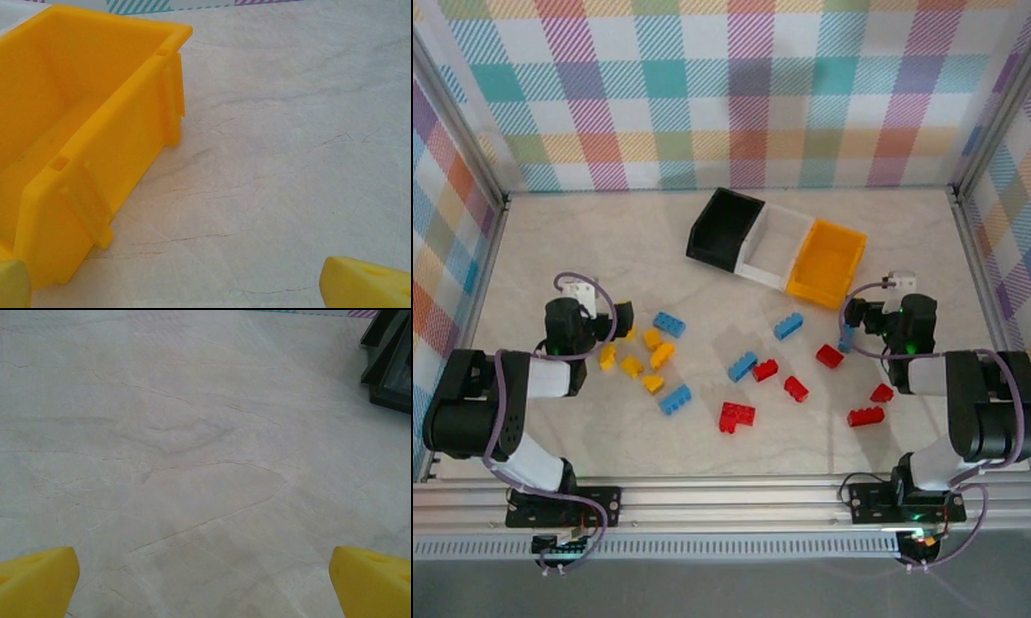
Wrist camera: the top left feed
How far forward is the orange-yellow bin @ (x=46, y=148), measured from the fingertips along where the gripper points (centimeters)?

The orange-yellow bin @ (x=46, y=148) is 14.2 cm ahead.

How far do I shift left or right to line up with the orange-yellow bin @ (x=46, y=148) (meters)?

That's 0.098 m to the left.

